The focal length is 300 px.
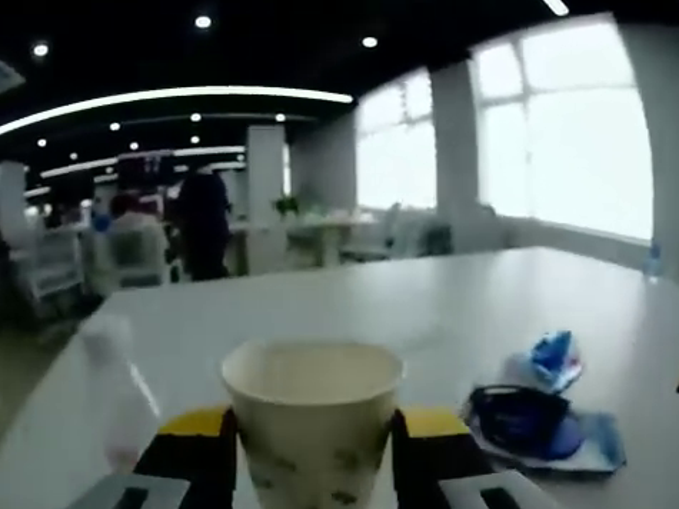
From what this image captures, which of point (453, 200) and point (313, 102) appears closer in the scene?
point (453, 200)

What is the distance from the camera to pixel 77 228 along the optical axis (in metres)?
2.037

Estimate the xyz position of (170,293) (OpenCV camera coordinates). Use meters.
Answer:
(-0.464, 0.102, 0.740)

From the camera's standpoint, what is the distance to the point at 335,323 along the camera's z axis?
0.571 meters

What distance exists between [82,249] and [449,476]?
10.131 feet

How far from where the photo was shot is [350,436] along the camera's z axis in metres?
0.079

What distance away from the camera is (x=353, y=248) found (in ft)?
9.768

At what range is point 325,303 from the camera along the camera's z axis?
26.81 inches

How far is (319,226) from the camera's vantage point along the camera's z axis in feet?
11.023

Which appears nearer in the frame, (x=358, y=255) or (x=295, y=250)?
(x=358, y=255)

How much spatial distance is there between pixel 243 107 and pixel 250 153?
95.2 centimetres

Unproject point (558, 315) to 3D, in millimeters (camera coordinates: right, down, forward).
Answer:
(527, 129, 575)

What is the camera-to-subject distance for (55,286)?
1624 mm

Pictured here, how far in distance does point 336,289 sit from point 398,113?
3.620 metres

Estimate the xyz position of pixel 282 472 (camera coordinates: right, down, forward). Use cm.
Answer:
(-1.7, 7.1, 8.0)

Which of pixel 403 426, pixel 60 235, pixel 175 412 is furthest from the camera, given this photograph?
pixel 60 235

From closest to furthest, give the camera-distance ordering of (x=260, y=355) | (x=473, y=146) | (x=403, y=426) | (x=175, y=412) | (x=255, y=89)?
(x=403, y=426) < (x=260, y=355) < (x=175, y=412) < (x=473, y=146) < (x=255, y=89)

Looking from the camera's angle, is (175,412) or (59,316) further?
(59,316)

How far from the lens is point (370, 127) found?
4259 millimetres

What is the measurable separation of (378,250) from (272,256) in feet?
4.044

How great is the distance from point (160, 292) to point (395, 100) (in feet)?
12.836

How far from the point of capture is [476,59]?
2.415 m

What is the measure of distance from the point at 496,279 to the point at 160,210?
2.899 metres
